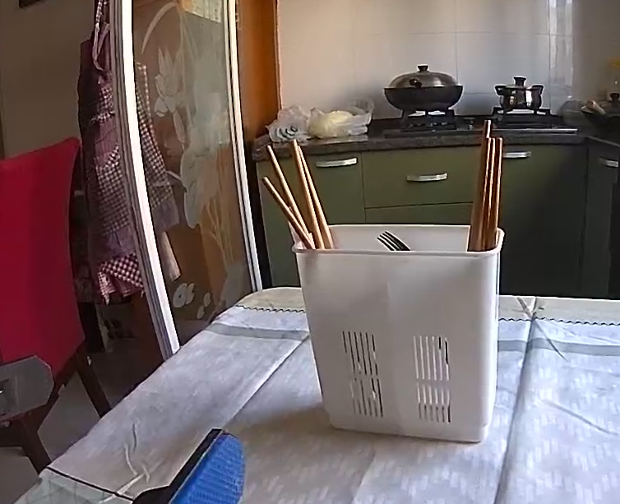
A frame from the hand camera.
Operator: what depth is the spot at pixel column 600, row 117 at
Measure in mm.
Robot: 1687
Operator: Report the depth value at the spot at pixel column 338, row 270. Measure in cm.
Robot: 34.4
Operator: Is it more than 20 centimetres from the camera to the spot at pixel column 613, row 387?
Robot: Yes.
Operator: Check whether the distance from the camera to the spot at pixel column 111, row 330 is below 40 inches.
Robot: No.
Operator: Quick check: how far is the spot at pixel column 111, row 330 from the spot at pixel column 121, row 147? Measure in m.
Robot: 1.396
